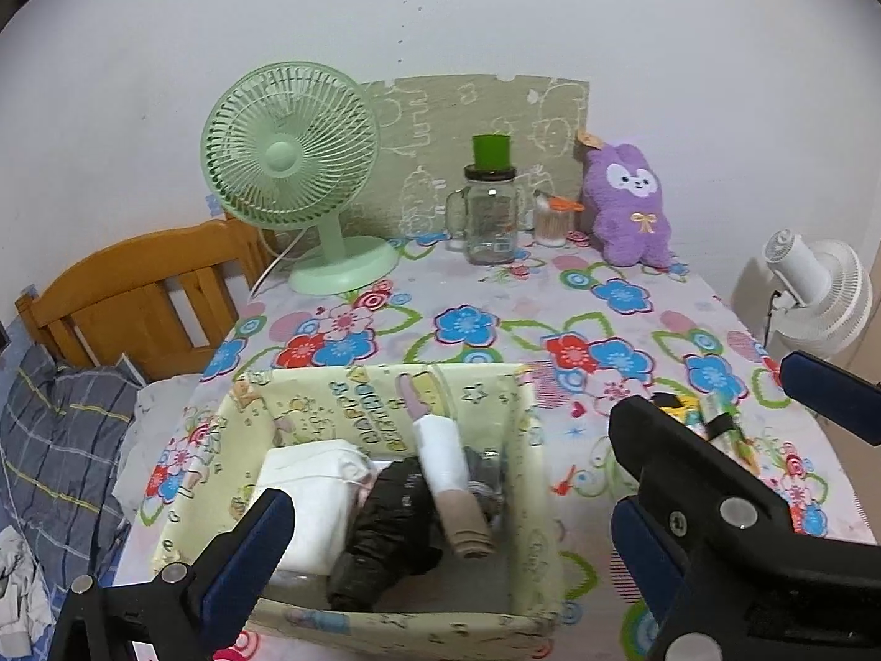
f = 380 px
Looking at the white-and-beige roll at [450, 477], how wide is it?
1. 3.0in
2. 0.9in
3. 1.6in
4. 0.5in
2. 0.9in
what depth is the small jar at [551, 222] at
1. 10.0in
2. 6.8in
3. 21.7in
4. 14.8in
3. 21.7in
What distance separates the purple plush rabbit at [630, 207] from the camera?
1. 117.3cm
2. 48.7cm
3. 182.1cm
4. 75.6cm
2. 48.7cm
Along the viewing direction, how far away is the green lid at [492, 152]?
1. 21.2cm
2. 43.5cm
2. 43.5cm
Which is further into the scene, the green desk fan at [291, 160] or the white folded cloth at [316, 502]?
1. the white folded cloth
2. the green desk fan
2. the green desk fan
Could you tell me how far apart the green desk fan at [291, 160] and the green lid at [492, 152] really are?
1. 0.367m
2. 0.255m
2. 0.255m
